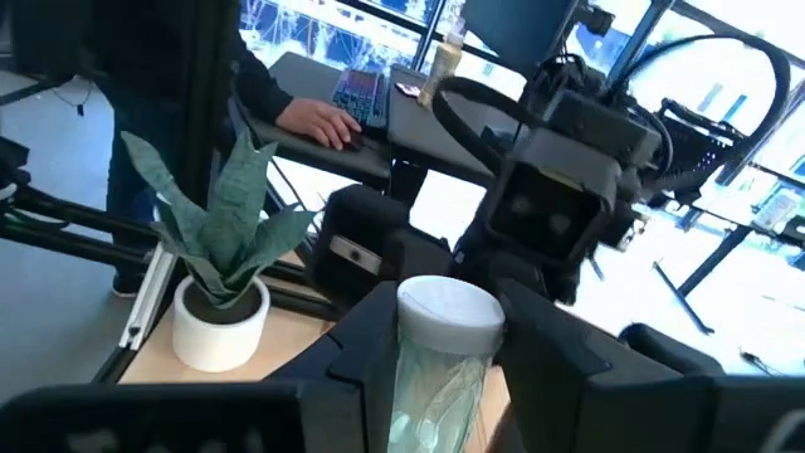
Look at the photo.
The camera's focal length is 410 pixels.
- the white cap located at column 450, row 313 camera distance: 0.092 metres
- the white cap located at column 450, row 313 aperture needed: 0.024 metres
